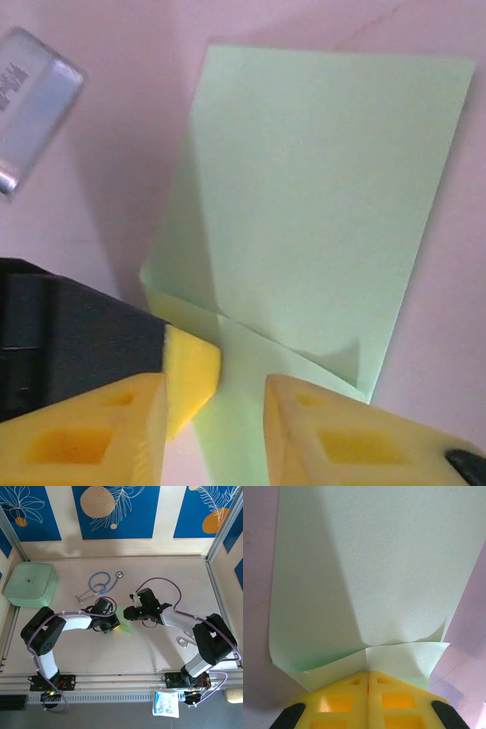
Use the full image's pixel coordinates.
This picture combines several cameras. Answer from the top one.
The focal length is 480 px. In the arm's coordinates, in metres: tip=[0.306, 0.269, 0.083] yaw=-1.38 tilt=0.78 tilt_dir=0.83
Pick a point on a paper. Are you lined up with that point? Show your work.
Paper: at (322, 175)
Where the gripper would land, going straight down: (327, 356)
Gap right in the image ≈ 0.000 m
Gap up in the image ≈ 0.059 m
Image right, in the arm's axes = (cos(yaw), sin(yaw)) = (cos(-1.38), sin(-1.38)) = (0.190, -0.982)
Image up, in the arm's axes = (-sin(yaw), cos(yaw)) = (0.982, 0.190)
Move = gap right × image right + gap up × image up = 0.000 × (0.190, -0.982) + 0.059 × (0.982, 0.190) = (0.058, 0.011) m
Goal = tip + move = (0.306, 0.269) + (0.058, 0.011) = (0.364, 0.280) m
Distance to move = √(0.058² + 0.011²) = 0.059 m
Lined up (within 0.02 m)? 0.059 ≥ 0.02, so no
